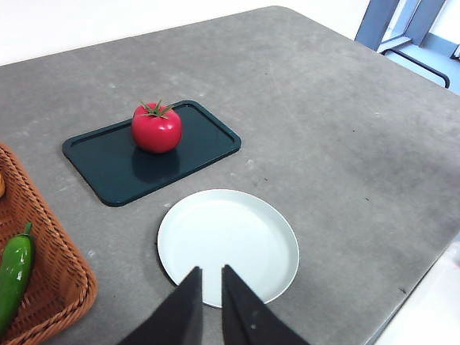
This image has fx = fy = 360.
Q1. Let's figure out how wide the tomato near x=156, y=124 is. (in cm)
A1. 7.9 cm.

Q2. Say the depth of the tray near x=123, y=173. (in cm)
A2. 55.1 cm.

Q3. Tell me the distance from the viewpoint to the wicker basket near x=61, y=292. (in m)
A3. 0.392 m.

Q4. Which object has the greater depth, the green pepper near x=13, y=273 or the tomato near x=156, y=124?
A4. The tomato.

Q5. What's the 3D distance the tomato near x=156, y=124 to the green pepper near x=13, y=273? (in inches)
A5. 11.2 in.

